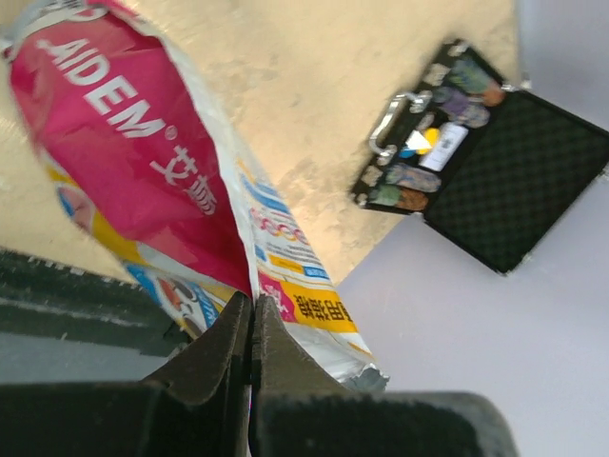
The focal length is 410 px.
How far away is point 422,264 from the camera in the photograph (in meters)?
0.904

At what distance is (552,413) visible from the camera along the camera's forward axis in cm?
72.8

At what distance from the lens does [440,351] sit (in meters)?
0.836

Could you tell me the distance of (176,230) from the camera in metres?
0.164

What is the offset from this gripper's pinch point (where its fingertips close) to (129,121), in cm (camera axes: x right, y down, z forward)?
(-6.0, -7.3, 3.1)

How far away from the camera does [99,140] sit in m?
0.178

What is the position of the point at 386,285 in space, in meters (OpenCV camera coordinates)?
(0.182, 0.126, 0.925)

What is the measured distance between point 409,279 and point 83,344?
2.121ft

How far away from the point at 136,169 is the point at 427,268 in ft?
2.639

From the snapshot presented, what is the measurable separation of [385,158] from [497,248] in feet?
1.015

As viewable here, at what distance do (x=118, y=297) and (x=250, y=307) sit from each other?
0.496 meters

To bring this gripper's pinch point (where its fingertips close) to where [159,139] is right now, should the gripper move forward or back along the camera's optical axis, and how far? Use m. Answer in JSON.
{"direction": "forward", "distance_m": 0.027}

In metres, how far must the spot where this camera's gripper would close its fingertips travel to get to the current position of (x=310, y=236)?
0.603

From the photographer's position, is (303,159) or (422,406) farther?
(303,159)

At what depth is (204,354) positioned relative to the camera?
0.287ft

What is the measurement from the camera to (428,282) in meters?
0.886

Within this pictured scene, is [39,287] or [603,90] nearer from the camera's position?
[39,287]

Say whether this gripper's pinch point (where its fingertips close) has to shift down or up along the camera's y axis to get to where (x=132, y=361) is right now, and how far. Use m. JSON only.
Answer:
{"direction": "down", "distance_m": 0.194}

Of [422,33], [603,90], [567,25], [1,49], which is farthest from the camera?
[603,90]

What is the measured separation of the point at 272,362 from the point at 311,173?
1.864 feet

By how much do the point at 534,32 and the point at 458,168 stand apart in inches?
10.31

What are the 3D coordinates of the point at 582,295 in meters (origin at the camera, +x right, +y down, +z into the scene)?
(0.498, 0.121, 0.761)

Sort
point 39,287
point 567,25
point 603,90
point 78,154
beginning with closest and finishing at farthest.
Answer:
point 78,154
point 39,287
point 567,25
point 603,90

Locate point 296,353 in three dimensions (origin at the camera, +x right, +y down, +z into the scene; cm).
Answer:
(-0.2, 2.7, 9.0)

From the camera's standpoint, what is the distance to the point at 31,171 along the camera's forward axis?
381 millimetres

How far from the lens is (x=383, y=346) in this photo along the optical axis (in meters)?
0.889
